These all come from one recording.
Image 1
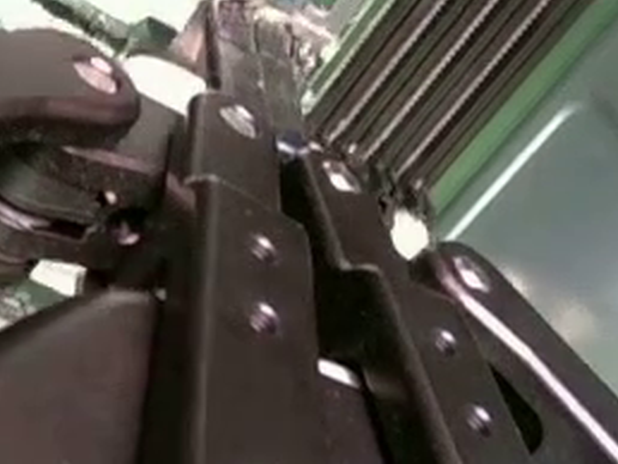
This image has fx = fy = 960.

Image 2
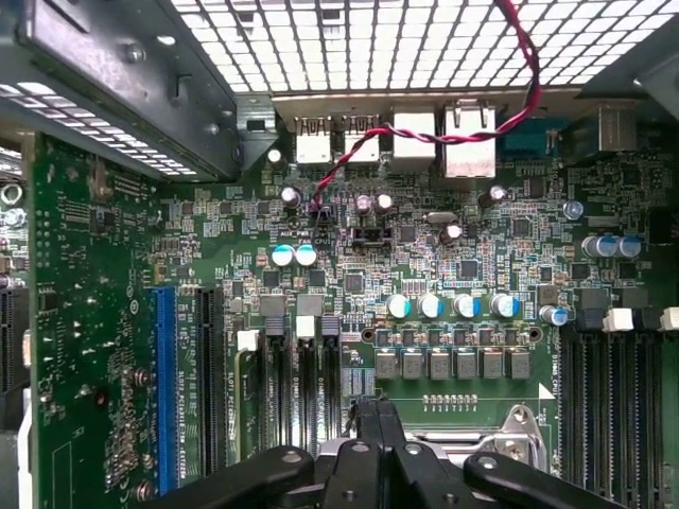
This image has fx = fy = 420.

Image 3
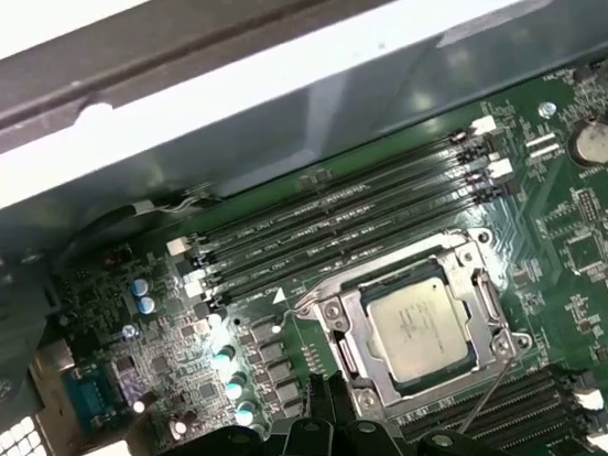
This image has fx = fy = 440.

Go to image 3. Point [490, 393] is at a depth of twenty-one centimetres.
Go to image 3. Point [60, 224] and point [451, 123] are seventeen centimetres apart.
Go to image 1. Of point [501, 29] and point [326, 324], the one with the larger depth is point [501, 29].
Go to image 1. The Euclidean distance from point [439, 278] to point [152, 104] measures five centimetres.
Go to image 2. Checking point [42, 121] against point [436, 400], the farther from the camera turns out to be point [436, 400].
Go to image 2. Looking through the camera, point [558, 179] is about seventeen centimetres away.
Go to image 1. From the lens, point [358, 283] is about eleven centimetres away.
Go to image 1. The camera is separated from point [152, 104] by fourteen centimetres.
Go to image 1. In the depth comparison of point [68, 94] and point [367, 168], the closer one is point [68, 94].
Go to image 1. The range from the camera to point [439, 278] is thirteen centimetres.
